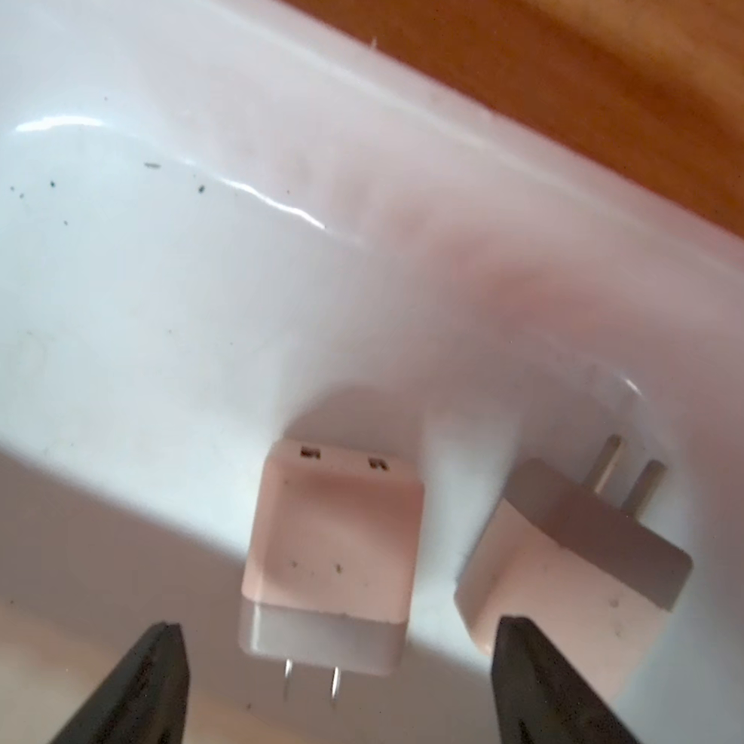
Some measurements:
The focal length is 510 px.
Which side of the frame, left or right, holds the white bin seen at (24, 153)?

left

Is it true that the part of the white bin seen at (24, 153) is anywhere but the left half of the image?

no

